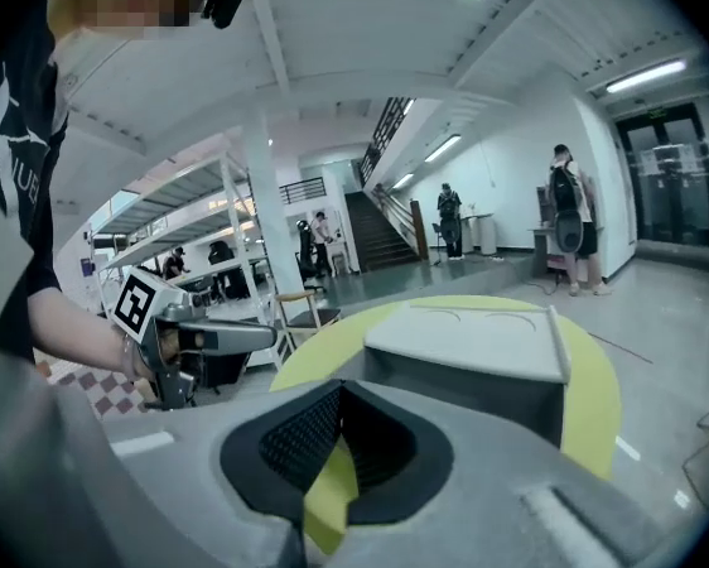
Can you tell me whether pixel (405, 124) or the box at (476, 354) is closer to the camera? box at (476, 354)
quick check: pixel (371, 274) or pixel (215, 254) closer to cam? pixel (215, 254)
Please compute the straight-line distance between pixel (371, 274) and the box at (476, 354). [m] 3.44
